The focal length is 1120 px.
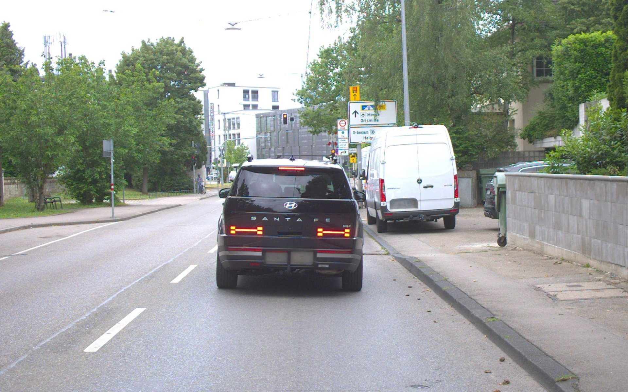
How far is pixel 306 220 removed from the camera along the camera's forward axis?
44.0ft

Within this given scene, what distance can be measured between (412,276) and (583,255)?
2.69 meters

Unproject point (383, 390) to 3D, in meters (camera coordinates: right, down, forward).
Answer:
(0.52, 1.42, 8.09)

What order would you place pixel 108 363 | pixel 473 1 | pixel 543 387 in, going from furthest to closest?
pixel 473 1, pixel 108 363, pixel 543 387

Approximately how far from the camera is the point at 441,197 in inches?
1067

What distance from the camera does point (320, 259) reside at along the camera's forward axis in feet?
43.0

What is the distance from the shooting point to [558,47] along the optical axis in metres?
45.6

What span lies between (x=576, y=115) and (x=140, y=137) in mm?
23884

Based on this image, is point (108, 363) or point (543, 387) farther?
point (108, 363)

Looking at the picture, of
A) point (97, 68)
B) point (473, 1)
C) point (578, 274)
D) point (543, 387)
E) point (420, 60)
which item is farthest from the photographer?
point (97, 68)

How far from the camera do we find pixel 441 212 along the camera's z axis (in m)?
27.0

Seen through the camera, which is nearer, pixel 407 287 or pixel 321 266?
pixel 321 266

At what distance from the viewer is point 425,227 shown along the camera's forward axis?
98.2 ft

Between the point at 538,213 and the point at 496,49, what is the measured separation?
26389mm

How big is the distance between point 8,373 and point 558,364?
4123mm

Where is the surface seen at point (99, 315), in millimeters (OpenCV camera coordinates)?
(-2259, 1305, 11940)

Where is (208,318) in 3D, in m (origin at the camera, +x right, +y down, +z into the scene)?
(-1.08, 1.32, 11.70)

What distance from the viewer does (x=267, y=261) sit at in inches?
527

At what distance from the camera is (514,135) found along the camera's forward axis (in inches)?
1717

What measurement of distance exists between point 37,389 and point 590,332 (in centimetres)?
477

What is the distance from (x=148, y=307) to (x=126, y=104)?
145 feet

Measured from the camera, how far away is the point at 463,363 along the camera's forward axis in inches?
367

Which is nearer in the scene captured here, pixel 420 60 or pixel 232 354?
pixel 232 354
